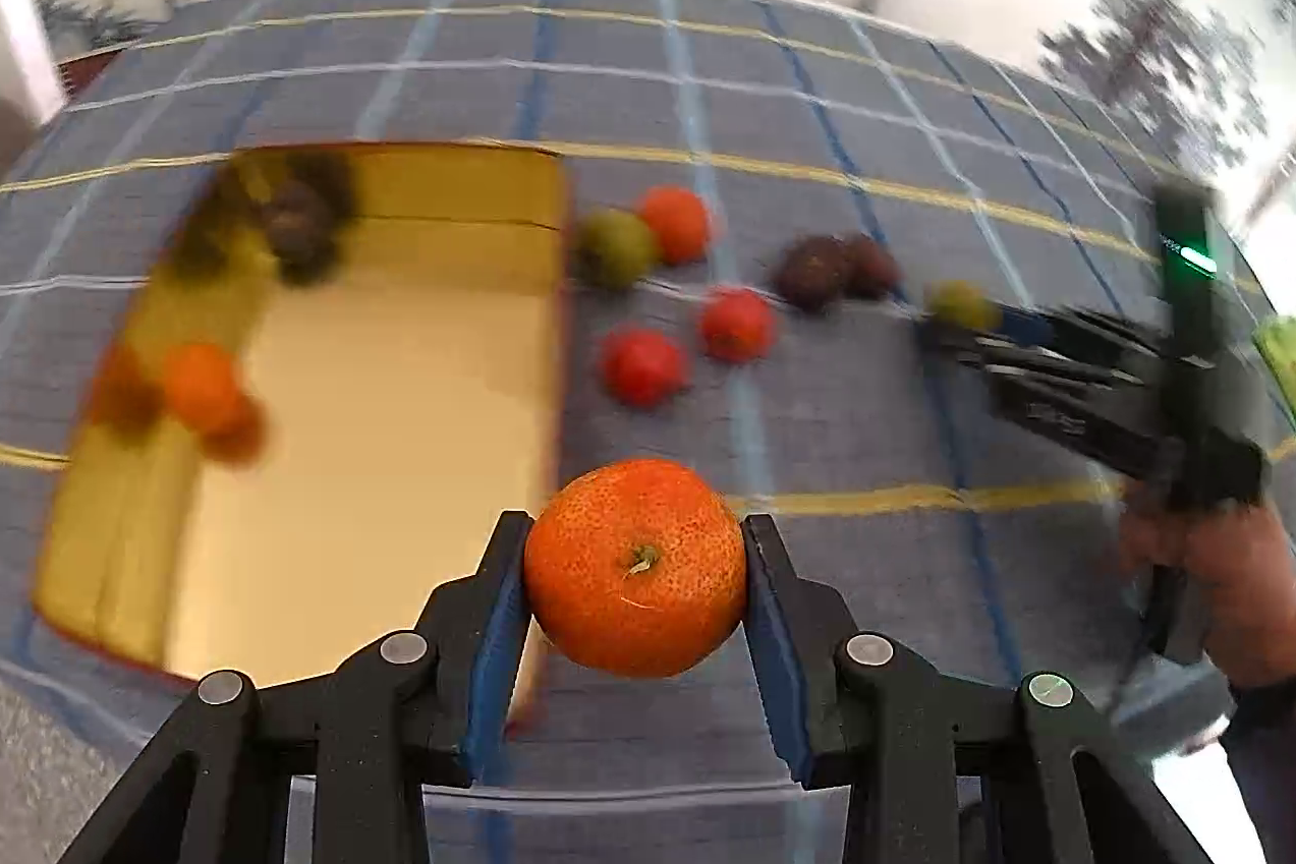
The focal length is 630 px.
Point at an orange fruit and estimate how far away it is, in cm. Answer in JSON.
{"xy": [632, 561], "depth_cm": 9.4}
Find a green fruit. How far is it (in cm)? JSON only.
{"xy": [616, 244], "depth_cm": 27.1}
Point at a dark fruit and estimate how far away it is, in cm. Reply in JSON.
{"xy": [813, 272], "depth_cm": 28.8}
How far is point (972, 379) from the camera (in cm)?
29.3
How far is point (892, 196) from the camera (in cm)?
37.8
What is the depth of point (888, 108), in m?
0.459
